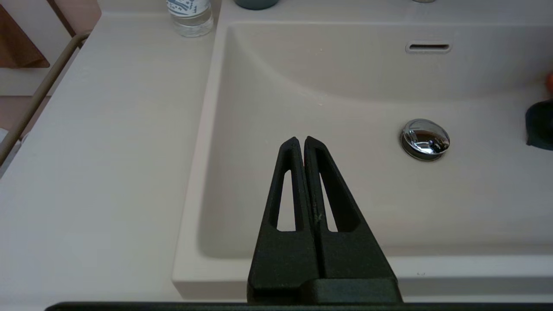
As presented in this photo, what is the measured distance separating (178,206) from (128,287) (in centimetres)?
9.6

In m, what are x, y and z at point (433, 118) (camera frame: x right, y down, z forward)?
(0.264, -0.069, 0.475)

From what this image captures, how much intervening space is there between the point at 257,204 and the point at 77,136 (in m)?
0.266

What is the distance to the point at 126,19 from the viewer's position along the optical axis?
1.645 ft

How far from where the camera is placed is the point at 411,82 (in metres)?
0.463

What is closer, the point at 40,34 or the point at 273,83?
the point at 273,83

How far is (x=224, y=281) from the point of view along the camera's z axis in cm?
20.7

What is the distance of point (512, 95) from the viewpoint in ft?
1.573

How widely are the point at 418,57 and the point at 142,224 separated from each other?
458 mm

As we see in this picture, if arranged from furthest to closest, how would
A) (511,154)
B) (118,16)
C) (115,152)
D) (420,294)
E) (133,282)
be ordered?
(118,16) > (511,154) > (115,152) > (133,282) > (420,294)

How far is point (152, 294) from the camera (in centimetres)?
28.5

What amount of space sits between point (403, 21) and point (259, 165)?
29.6cm

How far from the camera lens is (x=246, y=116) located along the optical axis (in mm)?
378

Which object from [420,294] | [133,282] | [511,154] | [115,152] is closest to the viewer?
[420,294]

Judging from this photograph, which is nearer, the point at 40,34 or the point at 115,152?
the point at 115,152

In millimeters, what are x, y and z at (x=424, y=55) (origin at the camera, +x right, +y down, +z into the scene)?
(228, -161, 434)

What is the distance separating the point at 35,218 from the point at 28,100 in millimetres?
531

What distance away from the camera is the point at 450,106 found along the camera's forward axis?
0.485 meters

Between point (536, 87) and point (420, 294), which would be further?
point (536, 87)

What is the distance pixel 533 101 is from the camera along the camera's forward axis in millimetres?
476

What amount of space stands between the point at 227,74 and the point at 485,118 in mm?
433

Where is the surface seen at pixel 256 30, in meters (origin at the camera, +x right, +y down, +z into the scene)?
(-0.031, -0.185, 0.402)

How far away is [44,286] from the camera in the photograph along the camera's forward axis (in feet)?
0.943
